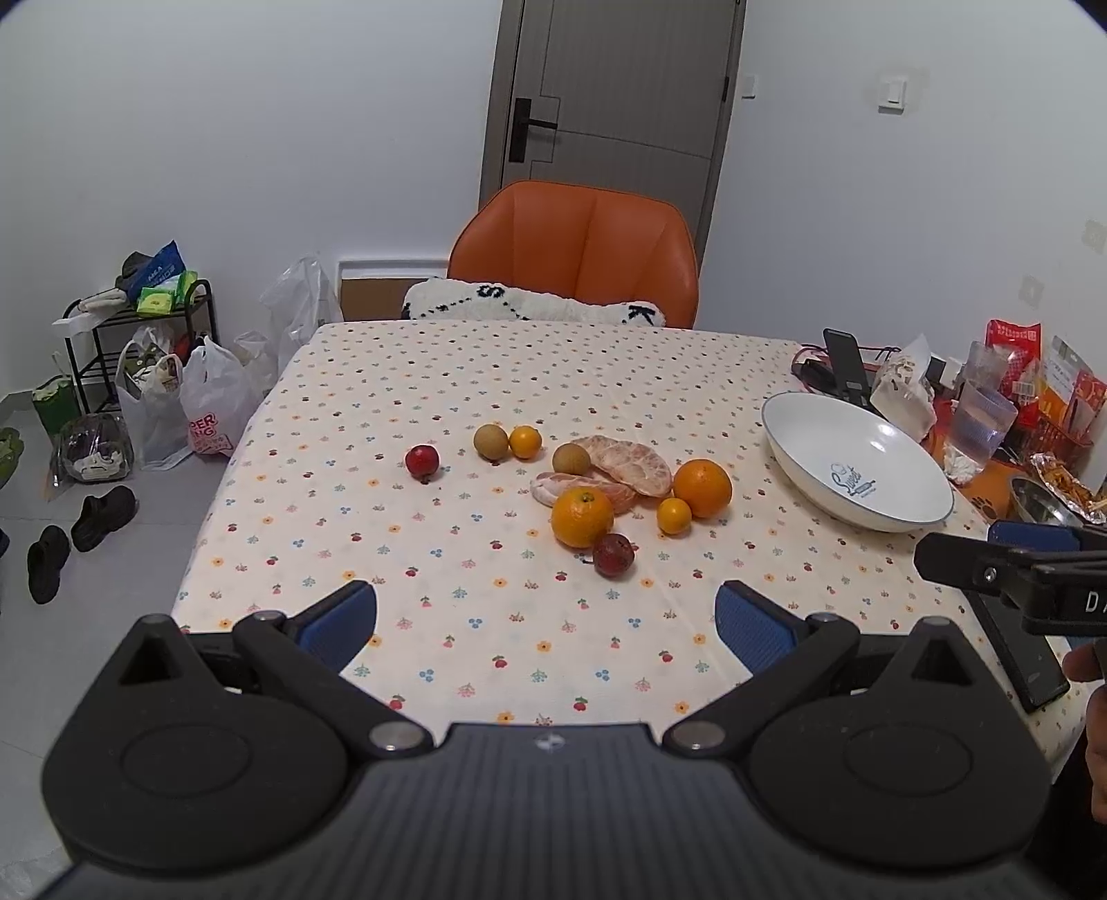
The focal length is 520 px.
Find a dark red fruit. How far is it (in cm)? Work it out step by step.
Pixel: (613, 554)
Edge pixels: (597, 570), (628, 539)
Apparent span = sqrt((628 - 597)^2 + (570 - 539)^2) = 44 px
Actual span ≈ 2.6 cm
Depth = focal length * actual span / apparent span = 520 * 2.6 / 44 = 30.7 cm
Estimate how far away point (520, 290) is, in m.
0.901
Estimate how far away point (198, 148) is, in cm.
121.7
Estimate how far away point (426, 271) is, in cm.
167.1
